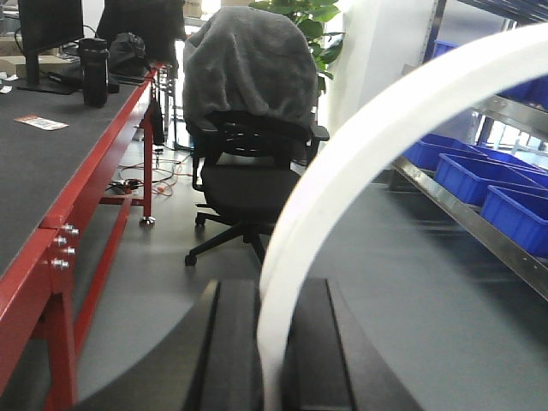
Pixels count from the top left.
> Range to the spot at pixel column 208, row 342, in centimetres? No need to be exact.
8 centimetres.
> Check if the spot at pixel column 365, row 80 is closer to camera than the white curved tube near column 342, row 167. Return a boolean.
False
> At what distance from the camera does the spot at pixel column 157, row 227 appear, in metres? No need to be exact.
2.12 metres.
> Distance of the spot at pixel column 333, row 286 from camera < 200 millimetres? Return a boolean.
True
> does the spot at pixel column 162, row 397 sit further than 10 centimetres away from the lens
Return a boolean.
False
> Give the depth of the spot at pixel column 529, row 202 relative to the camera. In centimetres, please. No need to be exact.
194 centimetres.
